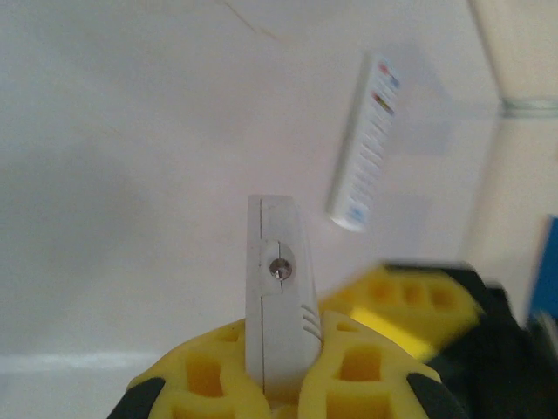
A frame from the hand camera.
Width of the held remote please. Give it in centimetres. 1.6 cm.
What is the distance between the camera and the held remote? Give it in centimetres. 7.5 cm.
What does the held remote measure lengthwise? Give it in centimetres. 4.5 cm.
